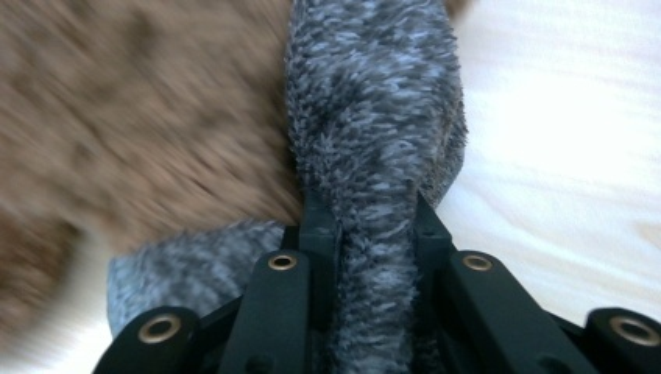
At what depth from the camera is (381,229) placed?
0.248 ft

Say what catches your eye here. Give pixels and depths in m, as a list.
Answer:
- grey fuzzy cloth (374, 100): 0.077 m

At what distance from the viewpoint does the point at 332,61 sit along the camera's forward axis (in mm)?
80

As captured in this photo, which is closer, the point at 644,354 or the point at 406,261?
the point at 644,354

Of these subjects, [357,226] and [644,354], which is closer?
[644,354]

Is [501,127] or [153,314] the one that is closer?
[153,314]

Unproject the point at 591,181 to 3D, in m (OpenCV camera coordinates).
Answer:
(0.121, -0.002, 0.155)

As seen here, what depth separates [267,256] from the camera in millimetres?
74

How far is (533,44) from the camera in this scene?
0.178 metres

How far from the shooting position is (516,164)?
0.158 metres

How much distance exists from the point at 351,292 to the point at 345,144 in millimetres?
34

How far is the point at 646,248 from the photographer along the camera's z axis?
5.73 inches

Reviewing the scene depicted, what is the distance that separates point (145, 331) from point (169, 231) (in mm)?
56

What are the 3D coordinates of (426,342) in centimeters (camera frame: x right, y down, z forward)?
(2.3, 3.6, 7.9)

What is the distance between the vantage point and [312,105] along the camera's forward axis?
8.2 centimetres

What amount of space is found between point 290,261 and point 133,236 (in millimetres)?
65

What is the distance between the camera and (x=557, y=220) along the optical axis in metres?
0.150

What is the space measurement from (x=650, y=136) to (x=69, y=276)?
10.29 inches
